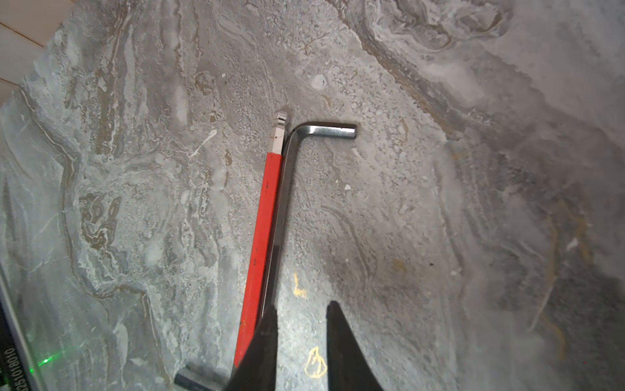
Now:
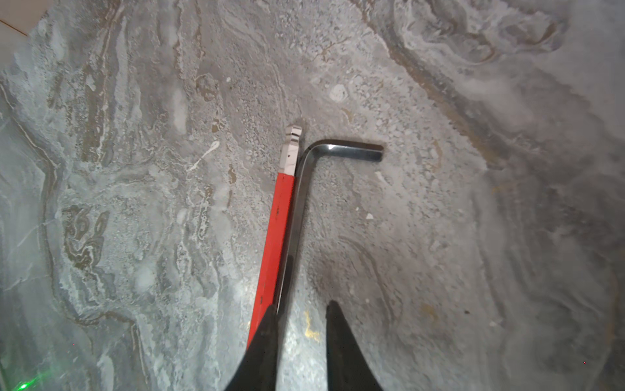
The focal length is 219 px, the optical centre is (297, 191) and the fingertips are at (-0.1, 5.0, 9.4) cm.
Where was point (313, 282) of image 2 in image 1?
[300, 247]
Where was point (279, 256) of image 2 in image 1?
[269, 227]
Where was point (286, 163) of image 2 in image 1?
[274, 144]
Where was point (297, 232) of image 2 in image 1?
[285, 205]
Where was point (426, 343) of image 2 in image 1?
[398, 293]
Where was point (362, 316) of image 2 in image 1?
[342, 274]
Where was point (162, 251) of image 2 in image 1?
[168, 229]
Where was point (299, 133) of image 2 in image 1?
[285, 117]
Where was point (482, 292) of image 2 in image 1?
[444, 246]
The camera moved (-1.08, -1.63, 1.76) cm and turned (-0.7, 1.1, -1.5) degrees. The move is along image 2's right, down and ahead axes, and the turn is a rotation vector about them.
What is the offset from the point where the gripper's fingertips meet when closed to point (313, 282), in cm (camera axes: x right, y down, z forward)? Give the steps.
Match in image 1: (300, 247)
Lens distortion: small
With the camera's turn undone = (300, 247) rotated by (0.7, -1.1, 1.5) degrees = (294, 244)
Disparity in y = 244 − 282 = -38 px
Pixels from centre = 244 − 191 = 53 px
Depth = (focal length × move down − pixels from centre × move ahead) ÷ disparity = (219 × (-1.63) − 53 × 1.76) ÷ (-38) = (-356.97 − 93.28) ÷ (-38) = -450.25 ÷ (-38) = 11.8 cm
Right of the camera ≈ 0.9 cm
Down from the camera ≈ 4.6 cm
Offset = (right, down, depth) − fingertips = (0.9, 4.6, 11.8) − (-0.1, 5.0, 9.4) = (1.0, -0.4, 2.4) cm
If I closed now, would that point be between the fingertips? no
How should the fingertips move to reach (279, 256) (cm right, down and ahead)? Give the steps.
Match in image 1: (269, 227)
Lens distortion: small
With the camera's turn undone = (269, 227) rotated by (0.7, -1.1, 1.5) degrees = (264, 224)
Disparity in y = 224 − 256 = -32 px
Pixels from centre = 224 − 191 = 33 px
Depth = (focal length × move down − pixels from centre × move ahead) ÷ disparity = (219 × (-1.63) − 33 × 1.76) ÷ (-32) = (-356.97 − 58.08) ÷ (-32) = -415.05 ÷ (-32) = 13.0 cm
Right of the camera ≈ -1.1 cm
Down from the camera ≈ 3.6 cm
Offset = (right, down, depth) − fingertips = (-1.1, 3.6, 13.0) − (-0.1, 5.0, 9.4) = (-1.0, -1.4, 3.6) cm
If I closed now, would that point be between the fingertips? no
